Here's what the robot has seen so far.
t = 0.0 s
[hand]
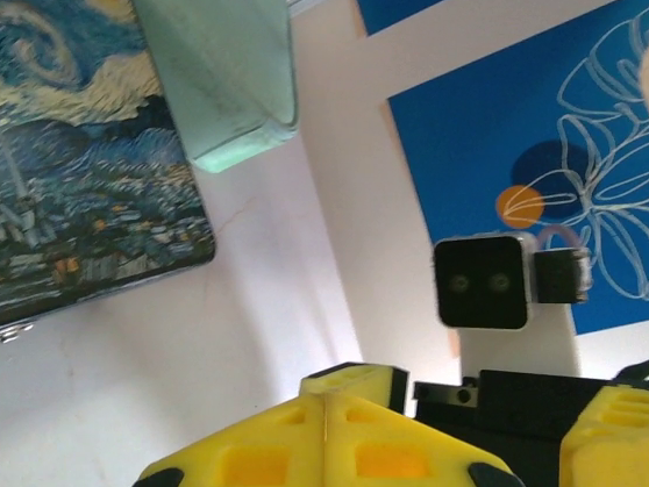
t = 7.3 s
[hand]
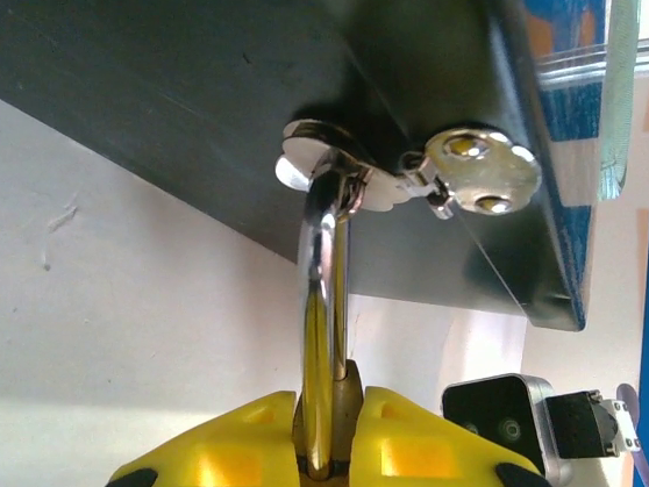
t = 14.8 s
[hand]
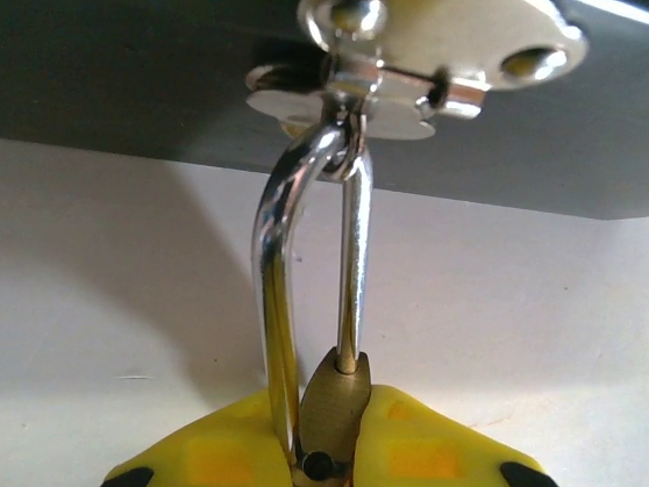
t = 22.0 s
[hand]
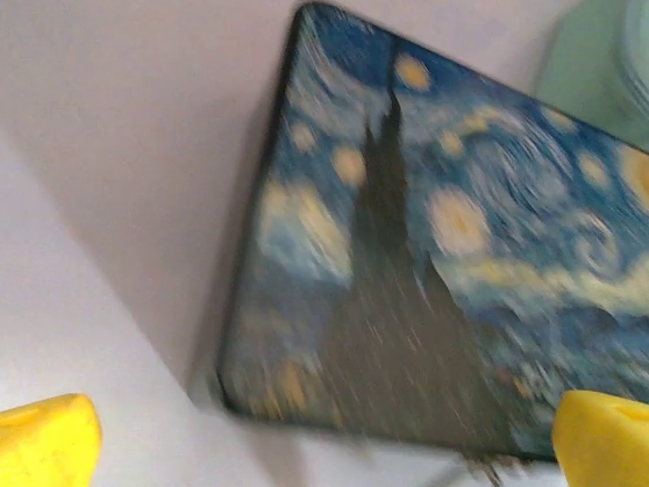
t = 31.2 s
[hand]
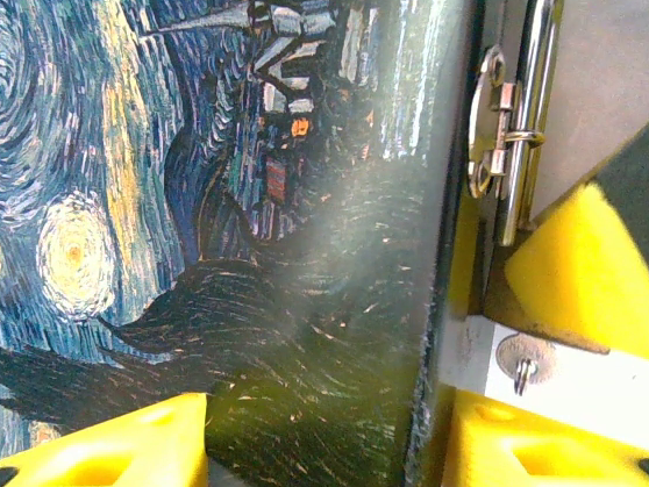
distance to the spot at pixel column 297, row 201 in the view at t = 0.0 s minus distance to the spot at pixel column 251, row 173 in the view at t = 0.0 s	9.3 centimetres.
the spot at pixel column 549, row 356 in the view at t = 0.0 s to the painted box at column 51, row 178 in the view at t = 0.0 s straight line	20.6 centimetres.
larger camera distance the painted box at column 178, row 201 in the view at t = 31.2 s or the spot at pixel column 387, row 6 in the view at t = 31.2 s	The painted box at column 178, row 201 in the view at t = 31.2 s.
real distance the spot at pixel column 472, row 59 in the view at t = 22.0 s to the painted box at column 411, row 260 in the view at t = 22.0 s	25.9 centimetres.
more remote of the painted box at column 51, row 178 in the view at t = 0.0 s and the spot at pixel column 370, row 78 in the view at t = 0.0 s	The spot at pixel column 370, row 78 in the view at t = 0.0 s.
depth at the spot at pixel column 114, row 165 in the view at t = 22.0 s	23.0 centimetres.
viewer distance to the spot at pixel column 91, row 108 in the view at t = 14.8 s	7.8 centimetres.
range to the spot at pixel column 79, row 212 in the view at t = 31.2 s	10.7 centimetres.
